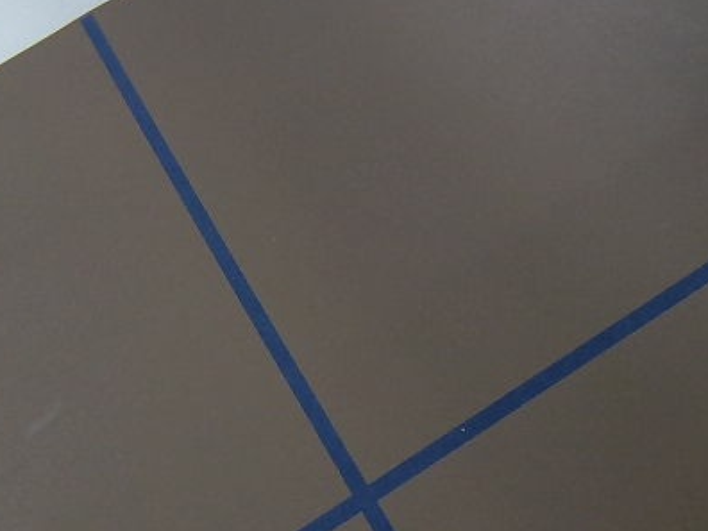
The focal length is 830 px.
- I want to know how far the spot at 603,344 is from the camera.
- 47.6 cm
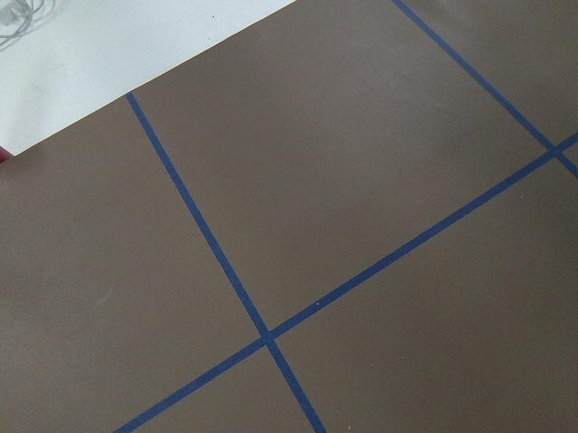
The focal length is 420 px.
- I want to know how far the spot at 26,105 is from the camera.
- 71.6 cm
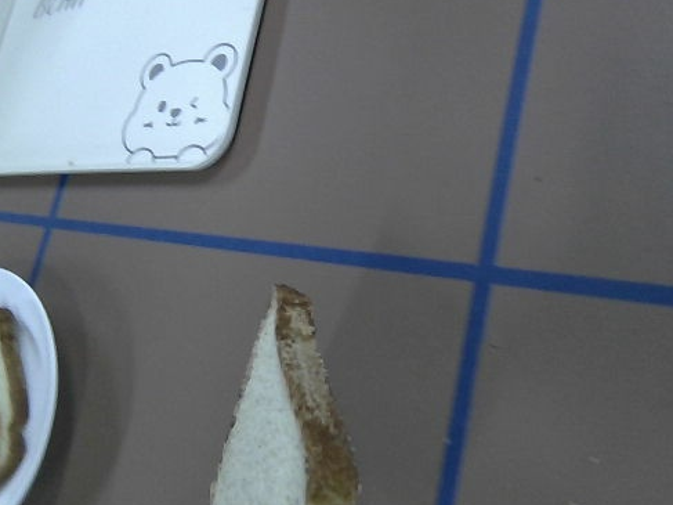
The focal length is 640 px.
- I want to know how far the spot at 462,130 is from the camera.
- 37.5 cm
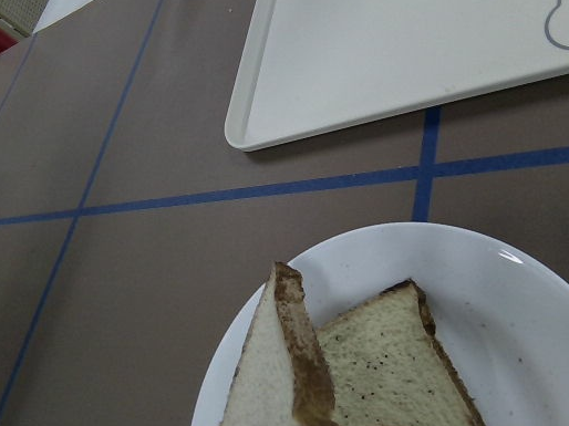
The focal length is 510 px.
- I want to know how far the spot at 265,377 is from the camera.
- 15.7 cm
